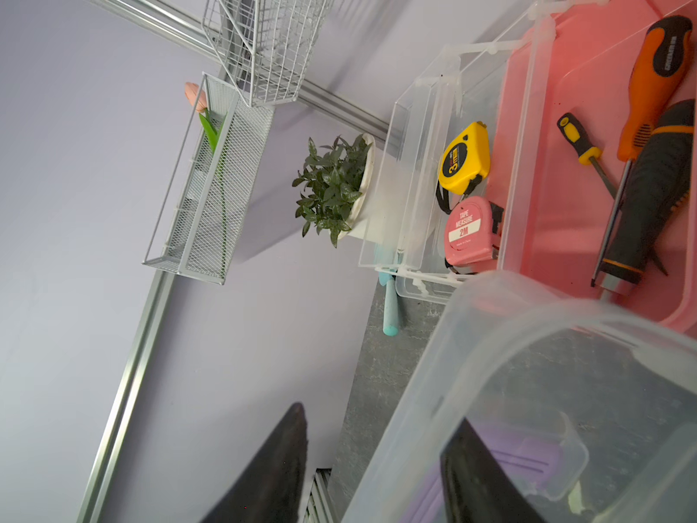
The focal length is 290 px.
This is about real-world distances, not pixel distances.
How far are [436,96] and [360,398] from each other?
19.11 inches

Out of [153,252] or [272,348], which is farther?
[272,348]

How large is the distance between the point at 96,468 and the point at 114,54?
0.645 meters

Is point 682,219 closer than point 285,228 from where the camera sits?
Yes

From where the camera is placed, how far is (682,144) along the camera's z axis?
17.2 cm

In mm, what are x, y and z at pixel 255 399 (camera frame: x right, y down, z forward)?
(-181, 256, 605)

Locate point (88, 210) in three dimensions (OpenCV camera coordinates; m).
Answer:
(-0.431, -0.080, 0.520)

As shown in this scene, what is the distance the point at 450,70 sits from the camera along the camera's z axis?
11.98 inches

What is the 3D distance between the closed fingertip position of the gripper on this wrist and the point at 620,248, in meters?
0.220

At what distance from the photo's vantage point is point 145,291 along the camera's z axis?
1.784 feet

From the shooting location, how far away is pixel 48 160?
19.90 inches

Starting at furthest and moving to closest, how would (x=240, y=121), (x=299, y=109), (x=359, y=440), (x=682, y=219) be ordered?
(x=299, y=109)
(x=359, y=440)
(x=240, y=121)
(x=682, y=219)

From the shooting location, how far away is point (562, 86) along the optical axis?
0.955 feet

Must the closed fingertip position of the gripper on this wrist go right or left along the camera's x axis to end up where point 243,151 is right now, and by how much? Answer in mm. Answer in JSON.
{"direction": "left", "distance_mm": 172}

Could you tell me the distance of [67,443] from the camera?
521 millimetres

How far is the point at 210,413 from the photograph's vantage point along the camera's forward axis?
22.89 inches

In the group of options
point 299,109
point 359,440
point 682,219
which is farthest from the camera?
point 299,109

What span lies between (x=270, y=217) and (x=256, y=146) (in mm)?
149

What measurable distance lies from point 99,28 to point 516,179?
2.280ft

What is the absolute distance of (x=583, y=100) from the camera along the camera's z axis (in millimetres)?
266

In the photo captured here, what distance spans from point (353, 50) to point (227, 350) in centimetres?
55.6

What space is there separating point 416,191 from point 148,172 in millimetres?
486

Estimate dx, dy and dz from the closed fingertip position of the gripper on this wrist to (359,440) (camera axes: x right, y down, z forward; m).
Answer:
(0.014, 0.248, 0.433)

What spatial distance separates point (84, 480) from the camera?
52.7 cm

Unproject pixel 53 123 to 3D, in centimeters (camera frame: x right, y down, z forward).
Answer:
(-47.4, -20.7, 50.5)

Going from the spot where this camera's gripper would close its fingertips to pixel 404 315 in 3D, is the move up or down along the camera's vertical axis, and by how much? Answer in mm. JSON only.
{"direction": "down", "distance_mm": 34}
